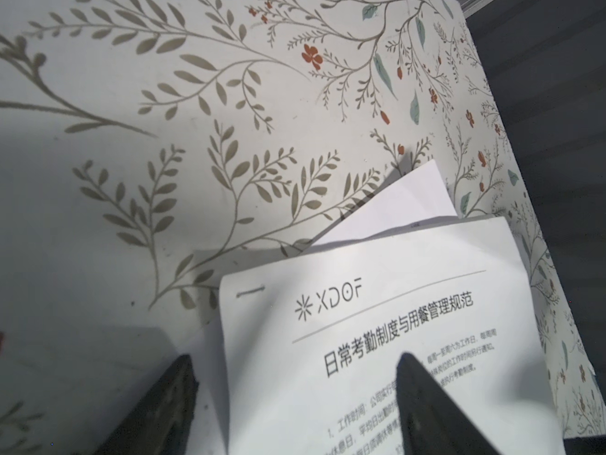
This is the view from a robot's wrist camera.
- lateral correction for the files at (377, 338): Right
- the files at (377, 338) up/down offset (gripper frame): 40 mm down
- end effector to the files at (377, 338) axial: 45 mm
